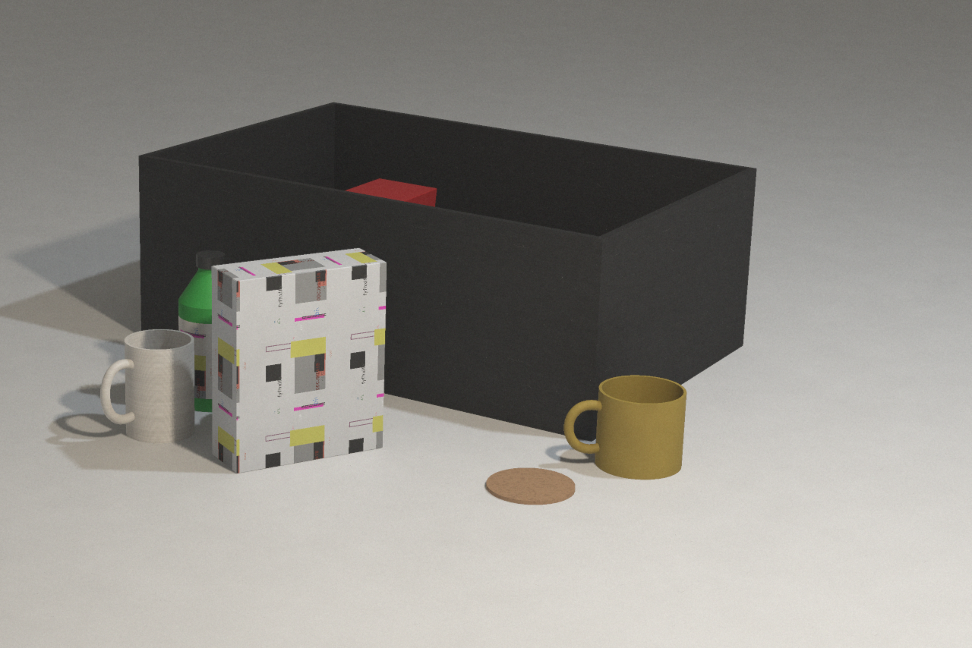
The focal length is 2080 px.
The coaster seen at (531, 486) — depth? 2.04 meters
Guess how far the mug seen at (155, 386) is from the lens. 2.11 meters
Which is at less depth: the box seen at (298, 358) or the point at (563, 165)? The box seen at (298, 358)
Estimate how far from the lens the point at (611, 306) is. 2.16 meters
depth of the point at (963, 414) 2.30 meters
